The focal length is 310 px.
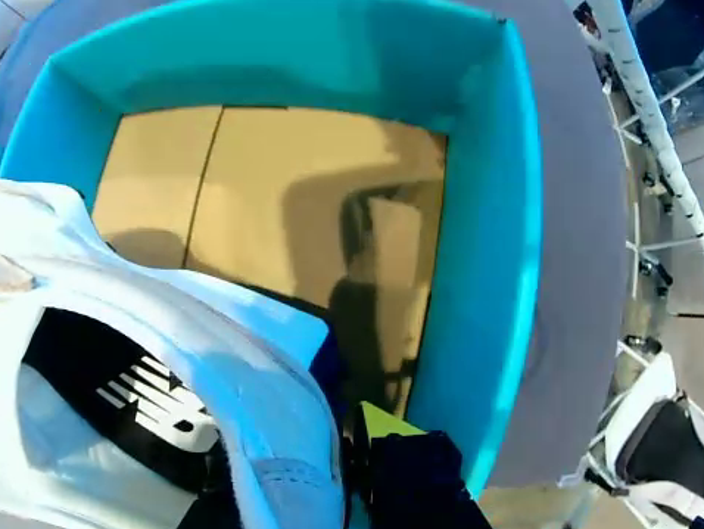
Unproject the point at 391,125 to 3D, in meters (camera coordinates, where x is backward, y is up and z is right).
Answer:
(-0.257, 0.123, 0.036)

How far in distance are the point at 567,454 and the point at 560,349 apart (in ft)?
0.424

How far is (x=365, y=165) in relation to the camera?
0.832ft

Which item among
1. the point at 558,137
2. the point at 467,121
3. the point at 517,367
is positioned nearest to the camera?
the point at 517,367

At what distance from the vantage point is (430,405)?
18.2 cm

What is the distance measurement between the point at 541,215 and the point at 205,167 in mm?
265

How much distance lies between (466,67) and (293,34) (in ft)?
0.376

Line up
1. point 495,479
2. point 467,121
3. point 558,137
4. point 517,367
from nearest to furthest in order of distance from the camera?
1. point 517,367
2. point 467,121
3. point 495,479
4. point 558,137

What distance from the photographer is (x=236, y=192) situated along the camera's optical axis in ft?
0.825

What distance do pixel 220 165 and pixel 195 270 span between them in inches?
3.80

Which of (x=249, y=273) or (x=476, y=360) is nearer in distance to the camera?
(x=476, y=360)

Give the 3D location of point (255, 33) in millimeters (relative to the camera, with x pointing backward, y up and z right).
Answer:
(-160, 158, -62)

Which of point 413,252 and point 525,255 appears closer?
point 525,255

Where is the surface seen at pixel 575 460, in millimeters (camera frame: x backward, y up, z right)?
(-230, -213, 257)

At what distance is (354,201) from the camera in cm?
25.1

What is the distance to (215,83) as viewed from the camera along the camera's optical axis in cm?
22.0

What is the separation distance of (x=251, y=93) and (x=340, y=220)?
0.143 metres

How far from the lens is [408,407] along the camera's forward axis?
0.761ft

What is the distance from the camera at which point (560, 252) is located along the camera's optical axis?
0.250 meters

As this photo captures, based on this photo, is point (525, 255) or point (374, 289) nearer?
point (525, 255)

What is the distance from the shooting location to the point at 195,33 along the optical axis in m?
0.154

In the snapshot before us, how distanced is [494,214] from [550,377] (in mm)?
201

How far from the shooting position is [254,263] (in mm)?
245
